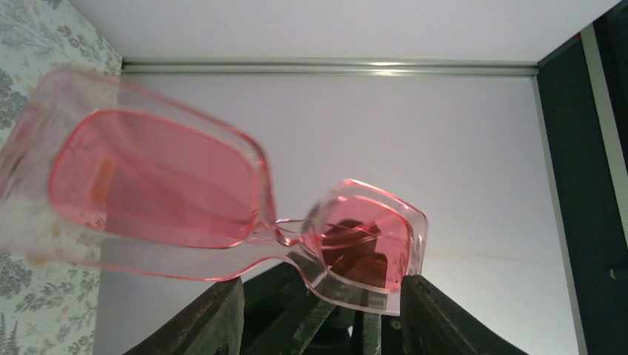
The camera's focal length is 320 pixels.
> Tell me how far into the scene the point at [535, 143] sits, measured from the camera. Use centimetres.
73.5 centimetres
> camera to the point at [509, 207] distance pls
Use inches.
27.6 inches
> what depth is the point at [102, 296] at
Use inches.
23.6 inches
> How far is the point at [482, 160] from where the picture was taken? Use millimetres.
720 millimetres
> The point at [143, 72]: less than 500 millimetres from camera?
No
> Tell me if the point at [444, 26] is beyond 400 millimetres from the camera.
Yes
